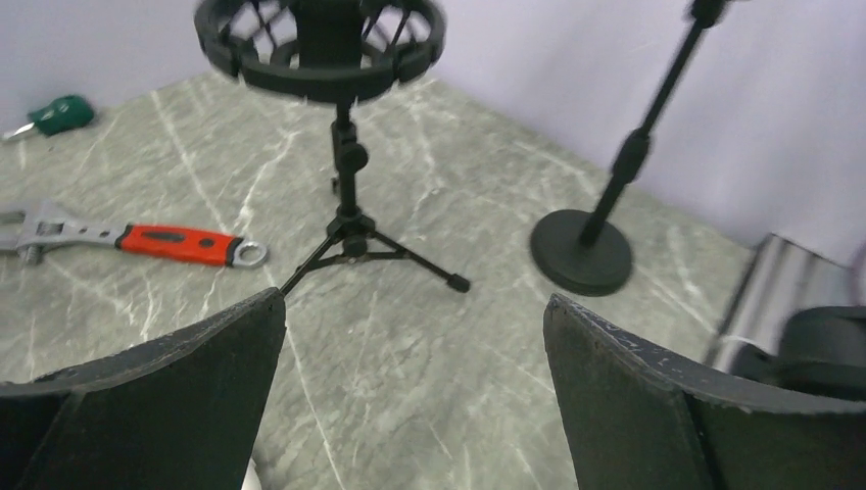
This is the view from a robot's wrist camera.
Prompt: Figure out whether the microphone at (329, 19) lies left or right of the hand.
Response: left

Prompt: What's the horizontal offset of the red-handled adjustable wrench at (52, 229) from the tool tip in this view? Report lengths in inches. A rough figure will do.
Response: 14 in to the left

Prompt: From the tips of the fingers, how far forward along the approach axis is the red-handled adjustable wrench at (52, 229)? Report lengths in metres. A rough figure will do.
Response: roughly 0.18 m

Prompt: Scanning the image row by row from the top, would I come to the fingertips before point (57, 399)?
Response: yes

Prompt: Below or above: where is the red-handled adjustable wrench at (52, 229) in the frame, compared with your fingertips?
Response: above

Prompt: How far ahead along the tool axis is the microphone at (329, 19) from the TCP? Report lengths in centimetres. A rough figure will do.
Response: roughly 17 cm

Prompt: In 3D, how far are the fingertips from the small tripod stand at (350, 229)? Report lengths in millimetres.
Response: roughly 237 mm

